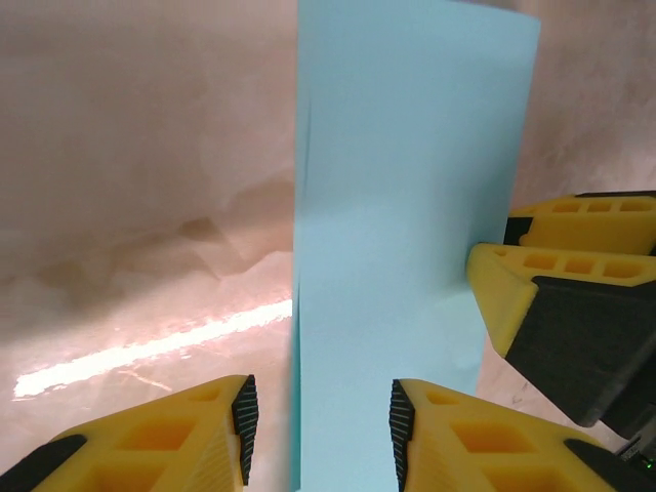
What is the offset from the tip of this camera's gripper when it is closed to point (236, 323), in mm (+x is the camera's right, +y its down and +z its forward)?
(-29, -10, 38)

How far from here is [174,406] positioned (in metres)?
0.074

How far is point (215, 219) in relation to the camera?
11.9 centimetres

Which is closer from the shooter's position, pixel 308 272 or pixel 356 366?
pixel 308 272

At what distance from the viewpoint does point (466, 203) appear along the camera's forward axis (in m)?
0.172

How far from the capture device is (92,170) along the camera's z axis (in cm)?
10.0

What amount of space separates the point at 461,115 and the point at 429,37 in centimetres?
3.2

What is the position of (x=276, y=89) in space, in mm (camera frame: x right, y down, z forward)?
(-13, -47, 117)

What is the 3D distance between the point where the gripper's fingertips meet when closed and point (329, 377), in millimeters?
68

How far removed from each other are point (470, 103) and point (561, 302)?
8.3 centimetres

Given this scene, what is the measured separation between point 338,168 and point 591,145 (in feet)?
0.514

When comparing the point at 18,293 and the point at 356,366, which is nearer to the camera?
the point at 18,293

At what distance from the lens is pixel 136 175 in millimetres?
105

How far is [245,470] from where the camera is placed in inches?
3.45

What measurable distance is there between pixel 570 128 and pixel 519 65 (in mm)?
53

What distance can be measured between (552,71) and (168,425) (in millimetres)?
201

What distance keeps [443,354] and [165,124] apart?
15.6 centimetres

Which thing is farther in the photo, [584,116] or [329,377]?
[584,116]

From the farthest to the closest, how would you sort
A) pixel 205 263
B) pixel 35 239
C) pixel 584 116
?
pixel 584 116 → pixel 205 263 → pixel 35 239

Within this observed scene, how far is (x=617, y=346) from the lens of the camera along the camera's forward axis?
11.6 cm

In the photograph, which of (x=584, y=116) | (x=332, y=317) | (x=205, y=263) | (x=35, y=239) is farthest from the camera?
(x=584, y=116)

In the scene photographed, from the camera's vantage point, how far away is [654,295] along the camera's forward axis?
108 millimetres

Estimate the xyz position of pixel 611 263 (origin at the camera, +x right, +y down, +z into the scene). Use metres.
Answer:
(0.092, 0.005, 0.126)

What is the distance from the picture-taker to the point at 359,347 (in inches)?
6.46

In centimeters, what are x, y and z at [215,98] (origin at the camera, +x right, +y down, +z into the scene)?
(-2.9, -4.1, 11.0)

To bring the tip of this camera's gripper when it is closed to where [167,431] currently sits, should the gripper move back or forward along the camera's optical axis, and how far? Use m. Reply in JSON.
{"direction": "back", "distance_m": 0.022}

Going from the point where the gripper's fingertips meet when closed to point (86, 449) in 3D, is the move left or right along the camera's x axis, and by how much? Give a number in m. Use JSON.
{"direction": "left", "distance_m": 0.036}
